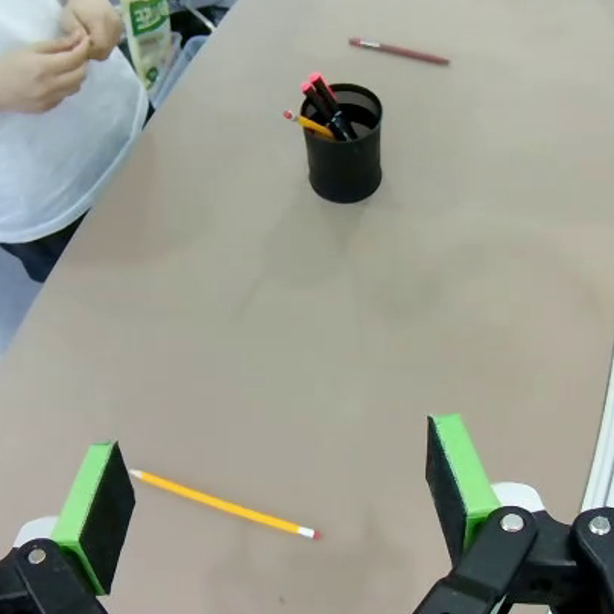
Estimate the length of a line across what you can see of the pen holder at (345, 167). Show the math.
Physical span ≈ 12.7 cm
Opposite edges: (341, 202), (344, 84)
Span in pixels = √((344 − 341)² + (202 − 84)²) = 118 px
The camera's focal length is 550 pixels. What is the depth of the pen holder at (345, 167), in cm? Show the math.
Distance from the camera = focal length × physical span / span in pixels = 550 × 12.7 / 118 = 59.2 cm
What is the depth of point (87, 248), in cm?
62.1
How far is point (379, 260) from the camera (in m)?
0.554
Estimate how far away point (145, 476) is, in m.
0.482
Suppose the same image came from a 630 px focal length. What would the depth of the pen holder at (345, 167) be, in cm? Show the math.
Distance from the camera = focal length × physical span / span in pixels = 630 × 12.7 / 118 = 67.8 cm
